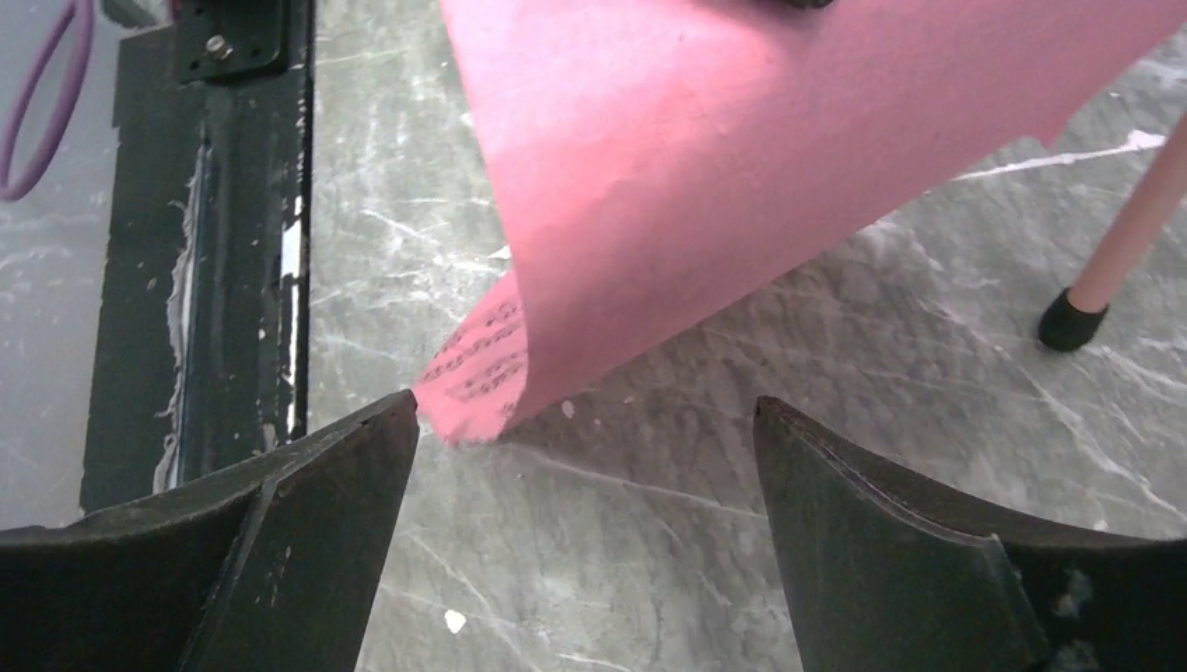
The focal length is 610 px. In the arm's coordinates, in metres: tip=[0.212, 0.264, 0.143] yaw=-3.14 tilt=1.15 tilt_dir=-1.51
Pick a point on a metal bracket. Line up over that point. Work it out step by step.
Metal bracket: pixel (233, 31)
Going straight down, the gripper lands at: (635, 454)
Gap right in the picture ≈ -0.242 m
Gap up in the picture ≈ 0.254 m
Picture right, in the arm's axes = (cos(yaw), sin(yaw)) = (cos(-3.14), sin(-3.14)) = (-1.000, -0.002)
Picture up, in the arm's axes = (-sin(yaw), cos(yaw)) = (0.002, -1.000)
Move = gap right · picture right + gap up · picture up = -0.242 · (-1.000, -0.002) + 0.254 · (0.002, -1.000) = (0.243, -0.254) m
New position = tip + move = (0.212, 0.264) + (0.243, -0.254) = (0.455, 0.010) m
Length of the move = √(0.243² + (-0.254)²) = 0.352 m
Lined up before moving (within 0.02 m)? 0.352 ≥ 0.02, so no
